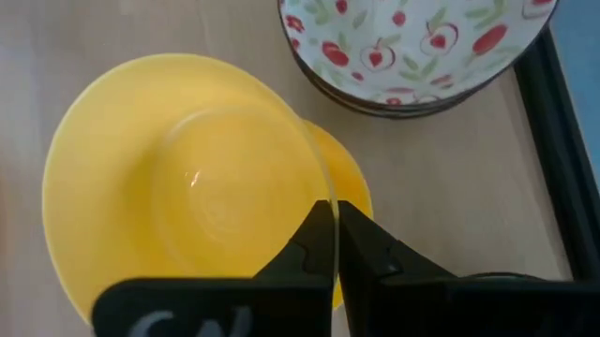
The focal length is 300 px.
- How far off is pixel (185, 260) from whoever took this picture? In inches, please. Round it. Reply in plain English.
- Pixel (185, 260) sits about 6 inches away.
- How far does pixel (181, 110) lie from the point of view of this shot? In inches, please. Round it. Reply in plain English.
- About 5 inches.
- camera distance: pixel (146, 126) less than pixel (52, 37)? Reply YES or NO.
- YES
